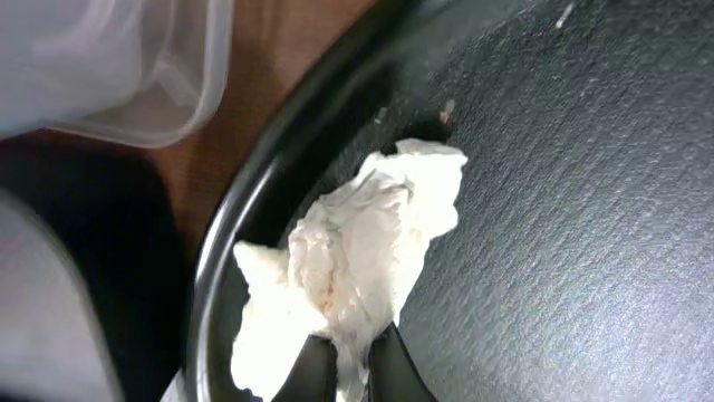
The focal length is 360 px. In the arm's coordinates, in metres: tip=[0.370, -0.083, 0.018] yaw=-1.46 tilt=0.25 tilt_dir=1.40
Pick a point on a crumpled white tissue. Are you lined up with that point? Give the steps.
Crumpled white tissue: pixel (357, 251)
Where the gripper would land: (371, 283)
Error right in the image ≈ 0.000 m
Error up in the image ≈ 0.023 m
Image right, in the arm's axes = (cos(yaw), sin(yaw)) = (cos(-1.46), sin(-1.46)) = (0.111, -0.994)
Image up, in the arm's axes = (-sin(yaw), cos(yaw)) = (0.994, 0.111)
Move = error right * image right + error up * image up = 0.000 * (0.111, -0.994) + 0.023 * (0.994, 0.111) = (0.023, 0.003) m
Goal = tip + move = (0.370, -0.083) + (0.023, 0.003) = (0.393, -0.080) m
Distance to move = sqrt(0.023^2 + 0.003^2) = 0.023 m
Lined up (within 0.02 m)? 0.023 >= 0.02, so no
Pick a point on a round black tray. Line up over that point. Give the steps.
Round black tray: pixel (558, 225)
Where the gripper would land: (371, 283)
Error right in the image ≈ 0.049 m
Error up in the image ≈ 0.027 m
Image right, in the arm's axes = (cos(yaw), sin(yaw)) = (cos(-1.46), sin(-1.46)) = (0.111, -0.994)
Image up, in the arm's axes = (-sin(yaw), cos(yaw)) = (0.994, 0.111)
Move = error right * image right + error up * image up = 0.049 * (0.111, -0.994) + 0.027 * (0.994, 0.111) = (0.032, -0.046) m
Goal = tip + move = (0.370, -0.083) + (0.032, -0.046) = (0.402, -0.129) m
Distance to move = sqrt(0.032^2 + (-0.046)^2) = 0.056 m
Lined up already (within 0.02 m)? 0.056 >= 0.02, so no
